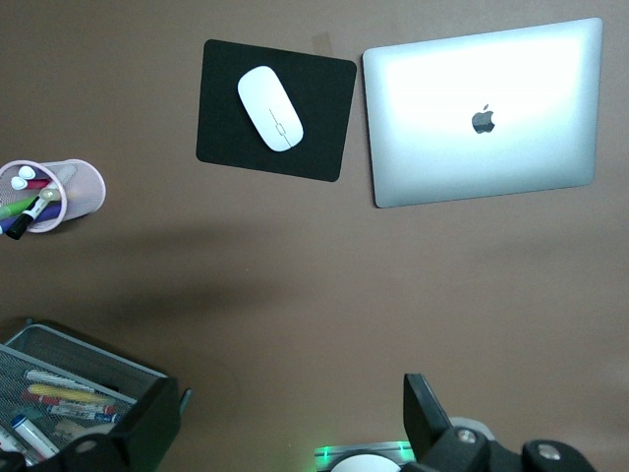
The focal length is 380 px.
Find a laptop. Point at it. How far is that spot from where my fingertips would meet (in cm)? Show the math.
Where the fingertips would meet: pixel (293, 384), depth ≈ 16.4 cm
Laptop: pixel (479, 115), depth ≈ 50.8 cm
Forward = object depth − fingertip depth = 50.8 − 16.4 = 34.4 cm
Right of the fingertips ≈ 22.7 cm
Down from the fingertips ≈ -23.0 cm
Total distance = √(forward² + right² + down²) = √(34.4² + 22.7² + (-23.0)²) = 47.2 cm
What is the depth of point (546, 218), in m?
0.545
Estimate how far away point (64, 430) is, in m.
0.609
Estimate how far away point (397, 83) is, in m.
0.501
